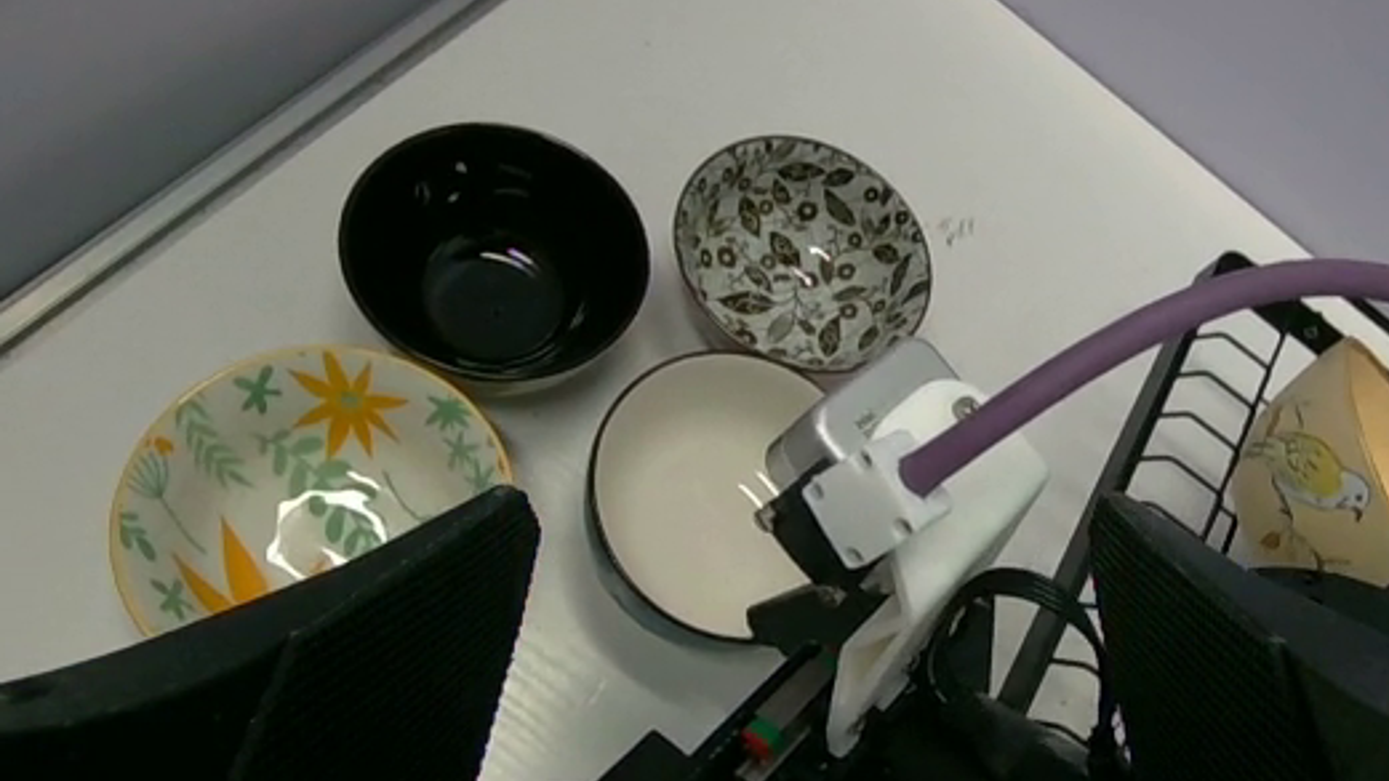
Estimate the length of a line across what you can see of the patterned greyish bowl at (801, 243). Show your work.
True size ≈ 10.3 cm
Edge pixels: (708, 313), (894, 189)
Size in the image = sqrt((894 - 708)^2 + (313 - 189)^2) = 224 px
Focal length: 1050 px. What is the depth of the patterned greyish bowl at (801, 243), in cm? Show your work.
Depth = focal length * true size / size in the image = 1050 * 10.3 / 224 = 48.3 cm
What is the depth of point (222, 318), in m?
0.41
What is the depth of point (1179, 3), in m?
0.60
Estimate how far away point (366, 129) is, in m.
0.46
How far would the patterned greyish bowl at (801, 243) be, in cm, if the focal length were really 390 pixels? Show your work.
Depth = focal length * true size / size in the image = 390 * 10.3 / 224 = 17.9 cm
